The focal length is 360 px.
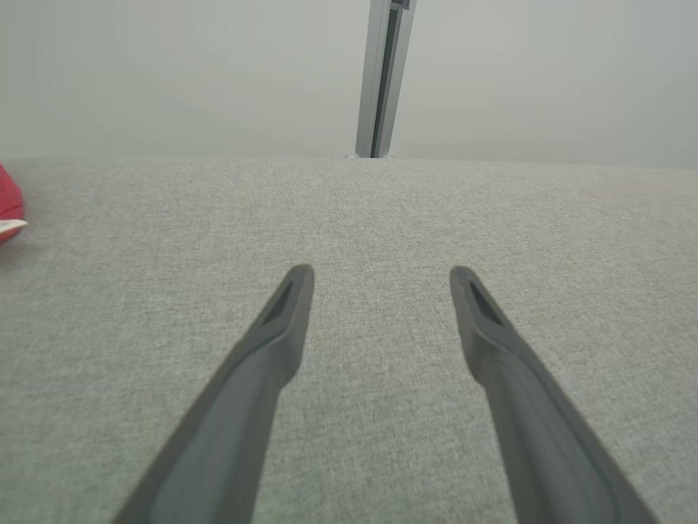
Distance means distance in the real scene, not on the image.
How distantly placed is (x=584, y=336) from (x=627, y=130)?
74.7 cm

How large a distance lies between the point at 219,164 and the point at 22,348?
0.603 feet

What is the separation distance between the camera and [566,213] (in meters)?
0.264

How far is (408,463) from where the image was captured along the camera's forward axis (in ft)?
0.402

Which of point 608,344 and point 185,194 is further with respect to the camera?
point 185,194

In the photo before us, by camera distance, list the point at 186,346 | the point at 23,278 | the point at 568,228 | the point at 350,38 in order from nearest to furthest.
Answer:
the point at 186,346
the point at 23,278
the point at 568,228
the point at 350,38

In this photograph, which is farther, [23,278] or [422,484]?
[23,278]

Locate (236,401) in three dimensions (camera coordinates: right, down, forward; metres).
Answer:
(-0.020, 0.026, 0.069)

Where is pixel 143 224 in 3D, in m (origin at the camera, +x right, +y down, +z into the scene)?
(-0.118, -0.022, 0.219)

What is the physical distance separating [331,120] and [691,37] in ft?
2.257

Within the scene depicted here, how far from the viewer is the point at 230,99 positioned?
543 millimetres

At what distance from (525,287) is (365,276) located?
0.091 m

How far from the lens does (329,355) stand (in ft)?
0.503

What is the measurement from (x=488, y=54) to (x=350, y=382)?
0.602 meters

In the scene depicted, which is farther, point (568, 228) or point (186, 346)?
point (568, 228)

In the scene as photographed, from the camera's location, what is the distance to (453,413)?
136mm

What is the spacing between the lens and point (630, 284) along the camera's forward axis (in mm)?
198

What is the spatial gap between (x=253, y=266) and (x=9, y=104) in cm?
55.8

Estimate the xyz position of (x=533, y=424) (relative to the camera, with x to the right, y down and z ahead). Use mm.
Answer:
(32, 28, 58)

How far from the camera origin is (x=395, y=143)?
2.064 feet

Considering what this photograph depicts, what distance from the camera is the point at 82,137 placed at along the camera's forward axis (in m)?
0.550

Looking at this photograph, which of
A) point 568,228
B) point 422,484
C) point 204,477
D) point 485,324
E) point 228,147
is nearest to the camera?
point 204,477

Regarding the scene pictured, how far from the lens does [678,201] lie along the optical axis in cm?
31.1
